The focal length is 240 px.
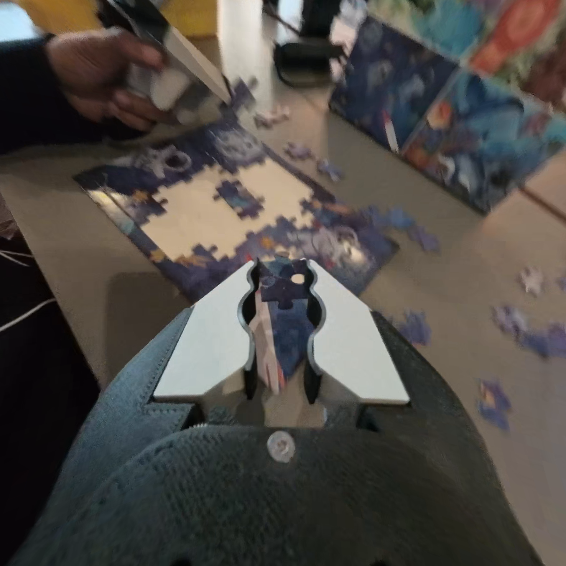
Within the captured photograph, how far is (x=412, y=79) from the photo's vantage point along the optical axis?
12.57 inches

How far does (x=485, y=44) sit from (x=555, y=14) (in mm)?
53

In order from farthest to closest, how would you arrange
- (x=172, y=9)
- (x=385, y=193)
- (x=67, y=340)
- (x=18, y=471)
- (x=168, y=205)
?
(x=172, y=9)
(x=385, y=193)
(x=168, y=205)
(x=67, y=340)
(x=18, y=471)

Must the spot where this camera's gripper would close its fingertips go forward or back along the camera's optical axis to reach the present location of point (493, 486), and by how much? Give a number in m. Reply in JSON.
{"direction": "back", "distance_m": 0.105}

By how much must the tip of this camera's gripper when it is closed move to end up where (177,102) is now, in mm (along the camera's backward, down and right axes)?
(-88, -169, -107)

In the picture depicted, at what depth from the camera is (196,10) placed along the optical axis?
405mm

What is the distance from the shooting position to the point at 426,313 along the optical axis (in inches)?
9.62

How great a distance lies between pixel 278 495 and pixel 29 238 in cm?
29.5

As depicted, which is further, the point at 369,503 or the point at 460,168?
the point at 460,168

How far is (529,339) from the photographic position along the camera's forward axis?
249 mm

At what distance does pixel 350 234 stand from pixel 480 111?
22.8 centimetres

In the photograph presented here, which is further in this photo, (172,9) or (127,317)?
(172,9)

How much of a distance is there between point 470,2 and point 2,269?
54.2 cm

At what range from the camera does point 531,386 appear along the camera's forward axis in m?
0.225

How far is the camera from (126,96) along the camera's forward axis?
229 mm

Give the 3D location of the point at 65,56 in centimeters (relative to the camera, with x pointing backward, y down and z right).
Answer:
(-21.1, -20.1, -19.2)

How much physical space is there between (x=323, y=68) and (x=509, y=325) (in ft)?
1.745

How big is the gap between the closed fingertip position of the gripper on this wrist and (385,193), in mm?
242

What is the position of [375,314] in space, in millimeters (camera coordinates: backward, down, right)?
(-91, 12, 35)

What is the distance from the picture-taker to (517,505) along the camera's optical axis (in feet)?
0.587

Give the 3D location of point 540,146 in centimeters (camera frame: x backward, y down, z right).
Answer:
(-27.5, -15.8, 29.8)

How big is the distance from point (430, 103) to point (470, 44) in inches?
2.36

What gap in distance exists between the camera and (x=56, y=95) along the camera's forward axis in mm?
231

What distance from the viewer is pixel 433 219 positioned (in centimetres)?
31.3

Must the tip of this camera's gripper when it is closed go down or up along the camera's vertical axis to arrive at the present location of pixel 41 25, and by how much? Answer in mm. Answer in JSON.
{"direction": "up", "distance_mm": 339}

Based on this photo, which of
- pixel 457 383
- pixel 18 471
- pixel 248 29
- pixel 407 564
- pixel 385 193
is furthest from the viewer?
pixel 248 29
